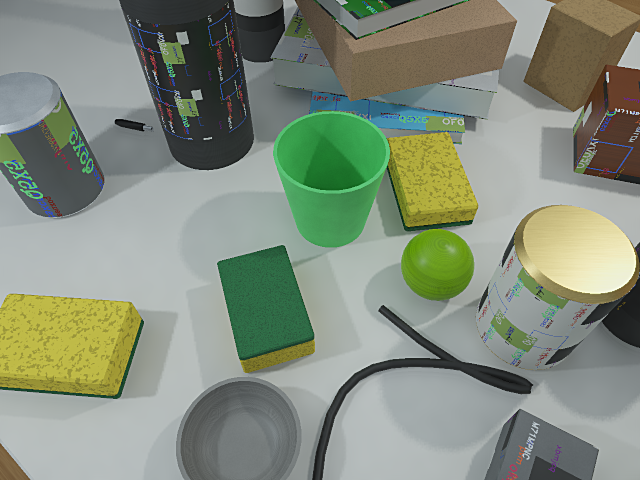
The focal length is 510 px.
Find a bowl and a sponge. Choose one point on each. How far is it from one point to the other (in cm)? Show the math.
Bowl: pixel (239, 433), depth ≈ 35.0 cm
Sponge: pixel (430, 182), depth ≈ 45.5 cm
Difference in the image plane ≈ 24.2 cm
Depth difference = 45.5 - 35.0 = 10.5 cm
Straight-line distance = √(difference in the image plane² + depth difference²) = √(24.2² + 10.5²) = 26.4 cm
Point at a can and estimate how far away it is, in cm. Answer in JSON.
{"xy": [45, 148], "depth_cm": 40.7}
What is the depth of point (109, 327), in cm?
36.7
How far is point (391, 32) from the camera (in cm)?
45.9
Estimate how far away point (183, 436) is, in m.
0.331
